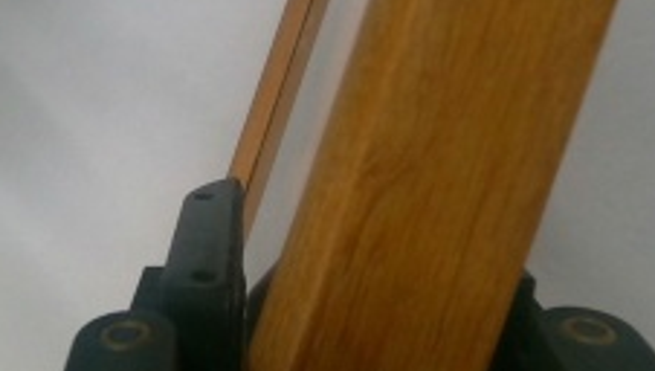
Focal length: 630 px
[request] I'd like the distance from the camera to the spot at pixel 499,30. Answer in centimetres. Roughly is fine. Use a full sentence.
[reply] Looking through the camera, the spot at pixel 499,30 is about 6 centimetres away.
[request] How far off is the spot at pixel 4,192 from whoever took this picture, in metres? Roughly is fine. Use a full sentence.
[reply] The camera sees the spot at pixel 4,192 at a depth of 0.21 metres.
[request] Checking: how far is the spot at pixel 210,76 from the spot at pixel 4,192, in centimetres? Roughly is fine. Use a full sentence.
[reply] The vector from the spot at pixel 210,76 to the spot at pixel 4,192 has a length of 8 centimetres.
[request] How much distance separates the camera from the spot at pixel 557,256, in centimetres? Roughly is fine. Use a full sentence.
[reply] Seen from the camera, the spot at pixel 557,256 lies at a depth of 17 centimetres.
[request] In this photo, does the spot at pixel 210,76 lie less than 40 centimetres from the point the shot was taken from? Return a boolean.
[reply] true
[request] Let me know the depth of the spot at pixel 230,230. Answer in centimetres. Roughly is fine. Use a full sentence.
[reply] The spot at pixel 230,230 appears at a camera distance of 9 centimetres.
